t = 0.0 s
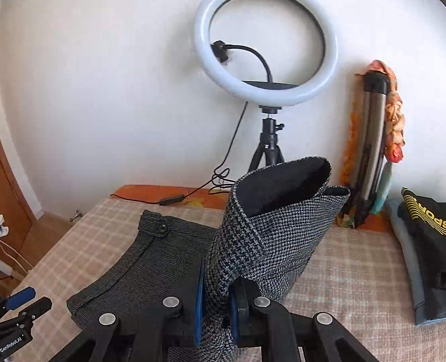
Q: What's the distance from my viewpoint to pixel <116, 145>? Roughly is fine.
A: ~58 cm
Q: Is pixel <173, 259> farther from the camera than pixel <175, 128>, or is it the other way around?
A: pixel <175, 128>
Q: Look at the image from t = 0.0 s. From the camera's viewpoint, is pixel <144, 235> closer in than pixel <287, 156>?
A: yes
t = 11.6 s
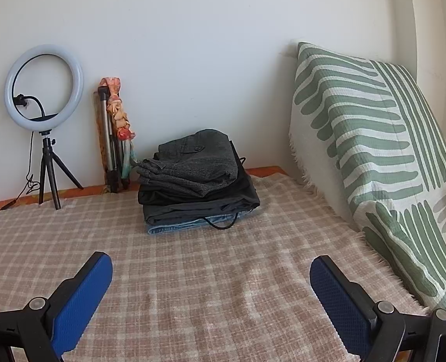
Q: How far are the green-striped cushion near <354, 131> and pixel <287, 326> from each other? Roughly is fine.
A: ~46 cm
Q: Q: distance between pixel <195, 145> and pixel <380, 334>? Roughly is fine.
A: ~61 cm
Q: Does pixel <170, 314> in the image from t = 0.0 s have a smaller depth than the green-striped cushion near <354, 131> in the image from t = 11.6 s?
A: yes
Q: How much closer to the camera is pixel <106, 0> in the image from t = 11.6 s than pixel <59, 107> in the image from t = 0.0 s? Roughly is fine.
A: 11 cm
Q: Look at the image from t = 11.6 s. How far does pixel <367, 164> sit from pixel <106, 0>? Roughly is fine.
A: ~81 cm
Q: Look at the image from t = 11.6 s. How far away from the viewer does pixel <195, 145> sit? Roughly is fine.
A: ~64 cm
